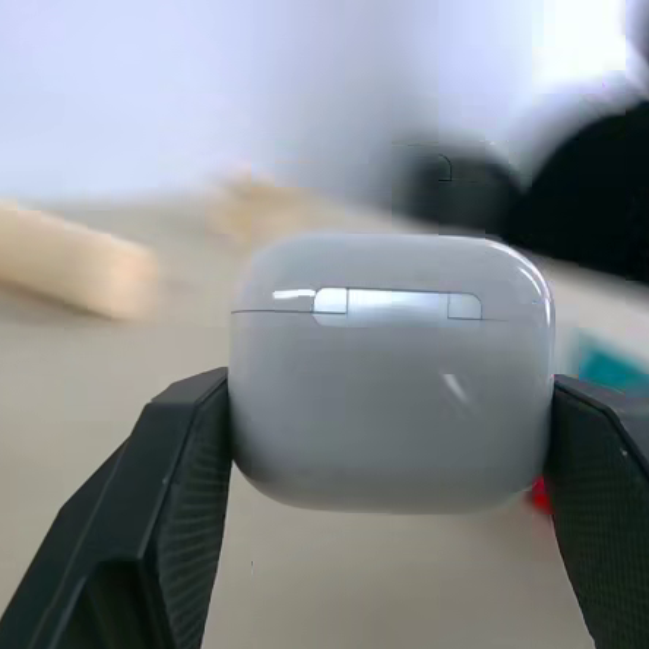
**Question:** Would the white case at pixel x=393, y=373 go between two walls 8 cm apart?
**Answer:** yes

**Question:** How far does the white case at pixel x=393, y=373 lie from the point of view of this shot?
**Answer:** 8.8 cm

